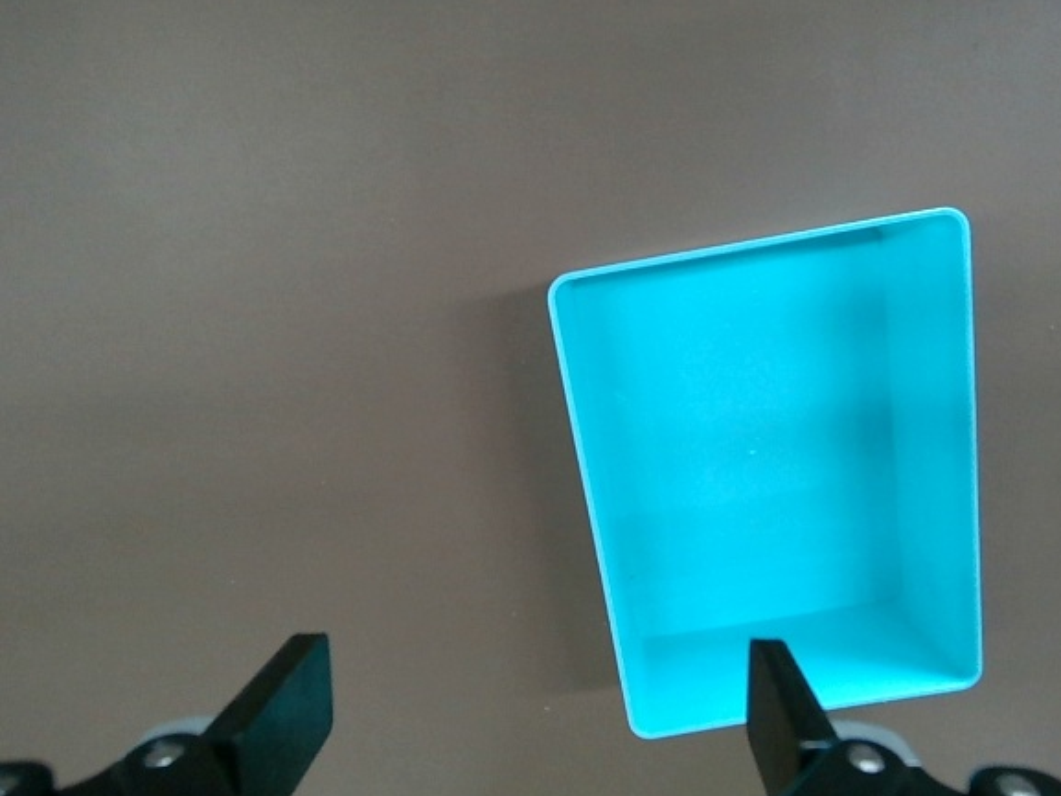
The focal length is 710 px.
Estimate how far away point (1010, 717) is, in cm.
59.8
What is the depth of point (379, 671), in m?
0.58
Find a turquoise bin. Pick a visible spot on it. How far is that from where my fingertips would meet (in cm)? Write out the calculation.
Where the fingertips would meet: at (546, 655), depth ≈ 16.4 cm
Turquoise bin: at (771, 451), depth ≈ 53.5 cm
Ahead = object depth - fingertip depth = 53.5 - 16.4 = 37.1 cm
Right of the fingertips ≈ 14.5 cm
Down from the fingertips ≈ -1.8 cm
Distance = √(ahead² + right² + down²) = √(37.1² + 14.5² + (-1.8)²) = 39.9 cm
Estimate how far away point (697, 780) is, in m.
0.61
